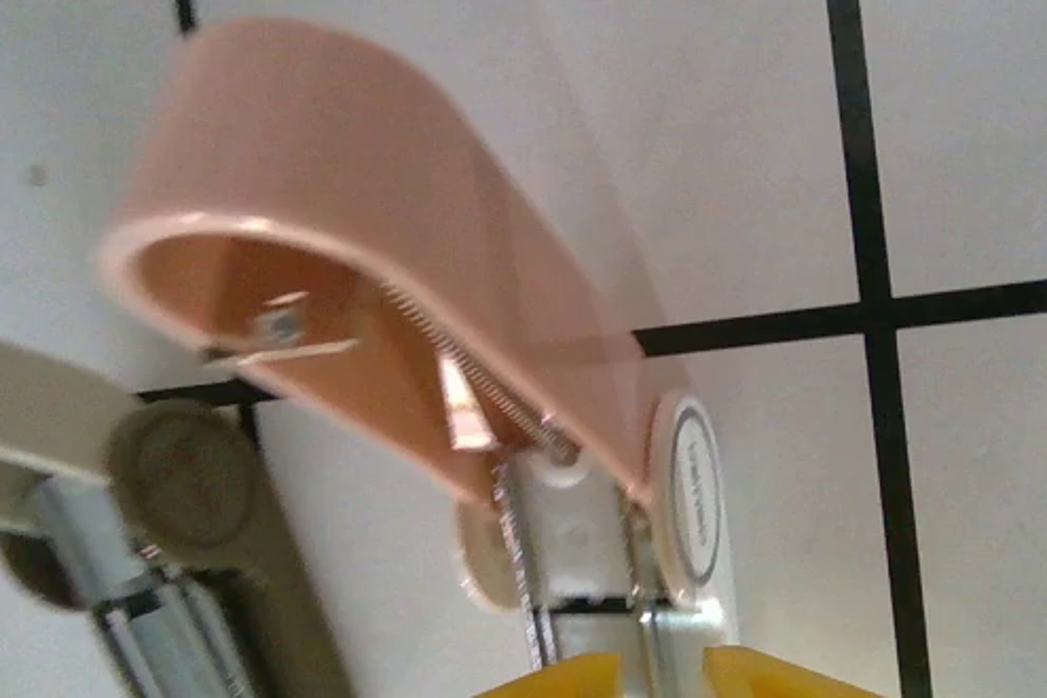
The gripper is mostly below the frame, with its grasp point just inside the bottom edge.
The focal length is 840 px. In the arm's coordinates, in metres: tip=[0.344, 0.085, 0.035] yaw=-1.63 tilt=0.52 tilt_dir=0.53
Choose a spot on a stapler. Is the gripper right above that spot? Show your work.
Stapler: at (369, 227)
Where the gripper would land: (676, 673)
Error right in the image ≈ -0.004 m
Error up in the image ≈ 0.046 m
Image right, in the arm's axes = (cos(yaw), sin(yaw)) = (cos(-1.63), sin(-1.63)) = (-0.059, -0.998)
Image up, in the arm's axes = (-sin(yaw), cos(yaw)) = (0.998, -0.059)
Move = error right × image right + error up × image up = -0.004 × (-0.059, -0.998) + 0.046 × (0.998, -0.059) = (0.046, 0.001) m
Goal = tip + move = (0.344, 0.085) + (0.046, 0.001) = (0.390, 0.086) m
Distance to move = √(0.046² + 0.001²) = 0.046 m
Lined up (within 0.02 m)? 0.046 ≥ 0.02, so no
